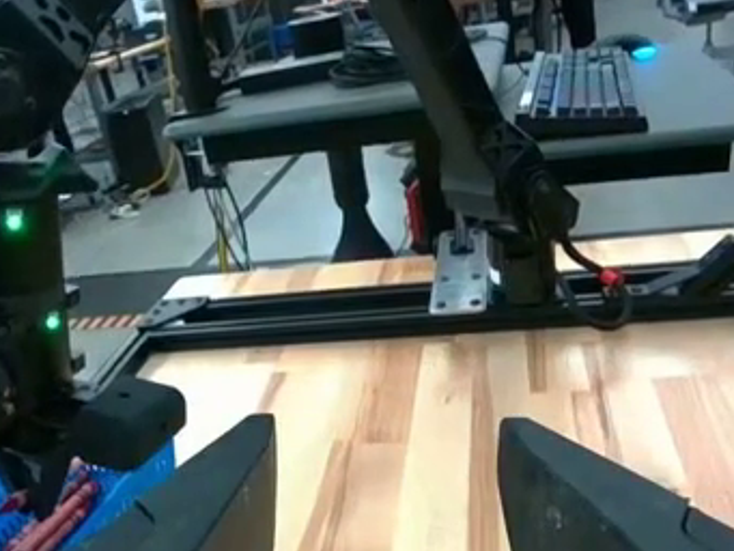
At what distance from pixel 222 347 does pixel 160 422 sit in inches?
12.22

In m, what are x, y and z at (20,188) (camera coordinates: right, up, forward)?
(-0.168, 0.042, 0.330)

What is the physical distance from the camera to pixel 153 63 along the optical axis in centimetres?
520.7

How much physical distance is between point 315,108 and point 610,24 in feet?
14.412

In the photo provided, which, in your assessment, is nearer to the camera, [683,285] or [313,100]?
[683,285]

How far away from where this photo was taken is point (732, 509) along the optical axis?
0.398m

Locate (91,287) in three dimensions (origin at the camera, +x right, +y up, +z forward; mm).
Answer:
(-1315, -56, 3253)

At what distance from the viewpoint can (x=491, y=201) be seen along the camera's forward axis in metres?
0.566

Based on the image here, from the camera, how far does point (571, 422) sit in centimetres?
49.0

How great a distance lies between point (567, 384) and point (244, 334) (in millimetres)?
301

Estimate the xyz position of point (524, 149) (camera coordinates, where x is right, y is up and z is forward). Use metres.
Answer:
(0.120, 0.096, 0.552)

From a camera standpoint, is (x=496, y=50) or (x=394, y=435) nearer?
(x=394, y=435)

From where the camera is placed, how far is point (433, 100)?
0.524 meters

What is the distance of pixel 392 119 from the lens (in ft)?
3.005

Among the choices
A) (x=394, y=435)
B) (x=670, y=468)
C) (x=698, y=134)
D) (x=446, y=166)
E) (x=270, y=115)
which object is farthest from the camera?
(x=270, y=115)

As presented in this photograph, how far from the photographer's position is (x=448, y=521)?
1.381 feet

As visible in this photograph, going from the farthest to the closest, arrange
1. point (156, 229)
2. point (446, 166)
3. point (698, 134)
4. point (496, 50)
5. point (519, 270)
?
point (156, 229), point (496, 50), point (698, 134), point (519, 270), point (446, 166)

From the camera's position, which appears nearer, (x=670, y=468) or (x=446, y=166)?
(x=670, y=468)

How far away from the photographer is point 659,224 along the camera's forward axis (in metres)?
2.728

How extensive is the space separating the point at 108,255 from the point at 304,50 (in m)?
2.667

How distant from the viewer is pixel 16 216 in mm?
332

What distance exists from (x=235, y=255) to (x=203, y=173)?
0.559 feet

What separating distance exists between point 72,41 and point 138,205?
4.184 metres
